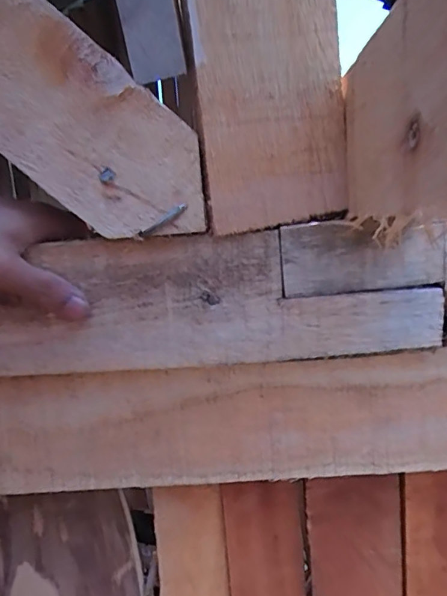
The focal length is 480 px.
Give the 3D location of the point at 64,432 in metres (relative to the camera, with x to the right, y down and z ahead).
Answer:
(-0.113, 0.095, 0.343)

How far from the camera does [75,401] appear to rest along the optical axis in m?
0.339

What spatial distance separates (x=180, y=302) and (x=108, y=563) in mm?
231

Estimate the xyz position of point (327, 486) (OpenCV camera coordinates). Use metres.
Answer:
(0.076, 0.138, 0.352)

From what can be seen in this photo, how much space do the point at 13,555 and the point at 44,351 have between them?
186mm

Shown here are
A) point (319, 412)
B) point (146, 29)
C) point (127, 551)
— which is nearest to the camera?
point (146, 29)

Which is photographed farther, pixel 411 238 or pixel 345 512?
pixel 345 512

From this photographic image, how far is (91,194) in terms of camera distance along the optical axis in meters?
0.286

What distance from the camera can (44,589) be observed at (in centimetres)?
37.9

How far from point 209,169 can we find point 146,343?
0.117 meters

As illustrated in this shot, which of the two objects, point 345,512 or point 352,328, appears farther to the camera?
point 345,512

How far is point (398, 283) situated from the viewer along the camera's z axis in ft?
0.980

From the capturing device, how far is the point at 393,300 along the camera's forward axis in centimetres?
30.1

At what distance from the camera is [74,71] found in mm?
277

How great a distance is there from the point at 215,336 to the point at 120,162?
0.399 feet

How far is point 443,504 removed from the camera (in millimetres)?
354

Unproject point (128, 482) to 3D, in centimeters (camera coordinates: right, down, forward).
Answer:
(-6.8, 13.2, 34.3)

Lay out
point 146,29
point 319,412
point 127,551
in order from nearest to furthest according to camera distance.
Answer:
point 146,29 < point 319,412 < point 127,551

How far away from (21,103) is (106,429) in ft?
0.717

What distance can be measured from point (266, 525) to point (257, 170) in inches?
10.39

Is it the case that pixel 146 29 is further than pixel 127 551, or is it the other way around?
pixel 127 551

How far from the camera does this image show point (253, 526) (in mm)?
370

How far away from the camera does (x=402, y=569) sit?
0.362 metres
